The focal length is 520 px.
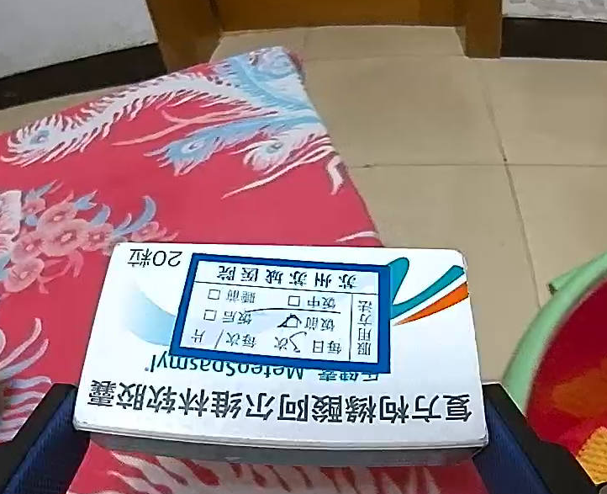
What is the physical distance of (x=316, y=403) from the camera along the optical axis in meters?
0.102

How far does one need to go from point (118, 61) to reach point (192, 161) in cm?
143.0

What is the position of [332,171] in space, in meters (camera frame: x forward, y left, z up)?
(0.237, -0.013, 0.035)

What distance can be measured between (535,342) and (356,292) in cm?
11.3

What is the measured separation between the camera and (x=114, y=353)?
0.107 metres

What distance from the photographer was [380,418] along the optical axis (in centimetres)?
10.0

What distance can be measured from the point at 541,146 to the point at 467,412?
1.118 meters

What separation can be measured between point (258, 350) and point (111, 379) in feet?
0.106

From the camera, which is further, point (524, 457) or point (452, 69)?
point (452, 69)

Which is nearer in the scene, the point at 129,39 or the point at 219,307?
the point at 219,307

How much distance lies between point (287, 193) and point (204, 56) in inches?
57.77

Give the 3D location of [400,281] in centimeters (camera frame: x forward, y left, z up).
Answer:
(12.0, -2.3, -0.8)

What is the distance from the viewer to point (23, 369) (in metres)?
0.186

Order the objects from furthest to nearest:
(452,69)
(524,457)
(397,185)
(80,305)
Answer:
(452,69) → (397,185) → (80,305) → (524,457)

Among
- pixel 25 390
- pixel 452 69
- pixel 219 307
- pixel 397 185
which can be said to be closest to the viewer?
pixel 219 307

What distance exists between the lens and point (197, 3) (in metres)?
1.475

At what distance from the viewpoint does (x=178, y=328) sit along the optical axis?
0.366 feet

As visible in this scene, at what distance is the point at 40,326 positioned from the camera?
20.1cm

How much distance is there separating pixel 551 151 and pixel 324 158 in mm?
982

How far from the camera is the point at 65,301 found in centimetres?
20.8

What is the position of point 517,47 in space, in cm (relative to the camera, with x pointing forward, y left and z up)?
(129.6, -60.2, 55.4)

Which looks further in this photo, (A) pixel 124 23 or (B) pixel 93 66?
(B) pixel 93 66

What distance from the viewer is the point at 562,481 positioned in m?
0.076
